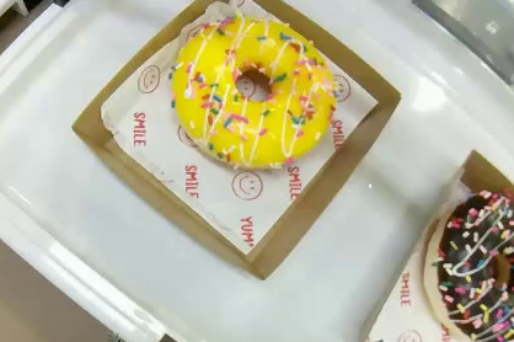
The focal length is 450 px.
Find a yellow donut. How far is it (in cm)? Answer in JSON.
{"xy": [251, 134], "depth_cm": 22.8}
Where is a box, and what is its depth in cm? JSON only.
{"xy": [308, 206], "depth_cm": 25.1}
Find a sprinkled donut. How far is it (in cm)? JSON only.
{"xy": [488, 257], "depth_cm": 23.6}
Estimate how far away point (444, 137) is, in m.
0.283
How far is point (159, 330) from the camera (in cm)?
22.8
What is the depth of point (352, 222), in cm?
26.6
